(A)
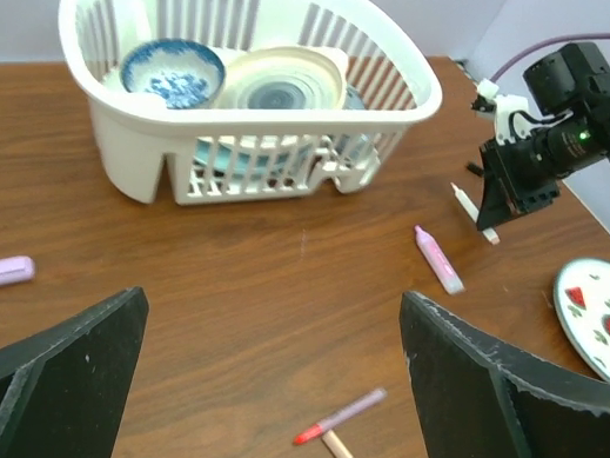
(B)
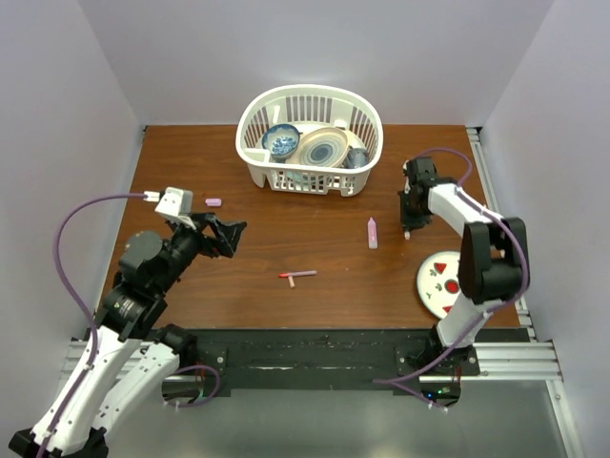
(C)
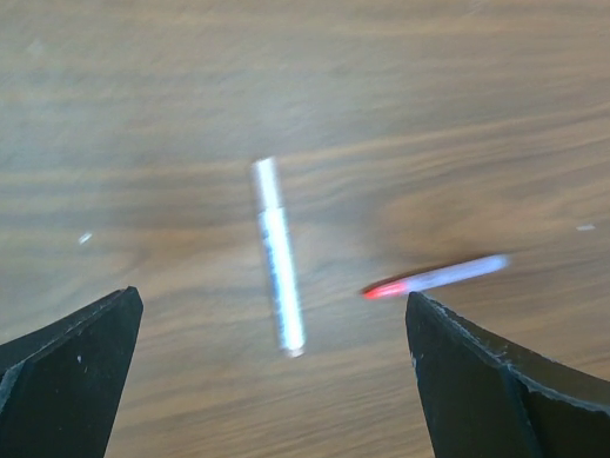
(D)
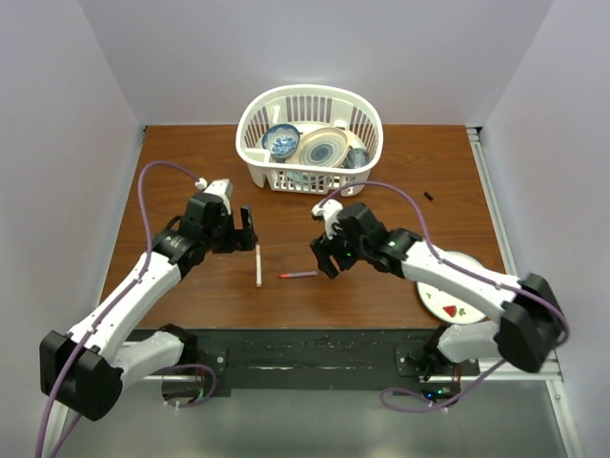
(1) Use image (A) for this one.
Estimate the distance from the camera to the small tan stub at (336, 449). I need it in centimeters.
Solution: 41.2 cm
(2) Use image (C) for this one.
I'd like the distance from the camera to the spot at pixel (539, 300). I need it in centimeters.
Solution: 34.6 cm
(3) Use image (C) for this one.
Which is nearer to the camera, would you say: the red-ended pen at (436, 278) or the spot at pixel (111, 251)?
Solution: the spot at pixel (111, 251)
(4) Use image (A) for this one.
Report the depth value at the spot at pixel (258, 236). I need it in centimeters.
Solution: 53.6 cm
